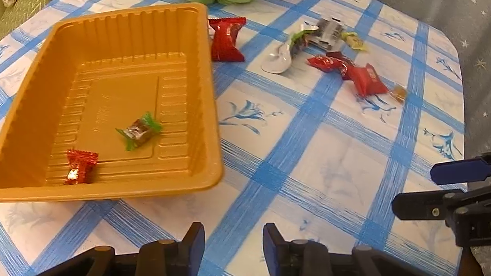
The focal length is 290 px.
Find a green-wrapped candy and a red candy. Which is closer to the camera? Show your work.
Green-wrapped candy: at (139, 130), depth ≈ 28.2 cm
Red candy: at (81, 167), depth ≈ 25.1 cm
Compare the depths: 25.1 < 28.2
Closer to the camera: red candy
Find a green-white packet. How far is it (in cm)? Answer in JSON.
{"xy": [288, 51], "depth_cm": 34.8}
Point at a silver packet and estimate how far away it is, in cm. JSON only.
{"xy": [329, 33], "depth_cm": 38.7}
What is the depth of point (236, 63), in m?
0.367
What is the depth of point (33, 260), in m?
0.213
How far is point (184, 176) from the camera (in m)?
0.274
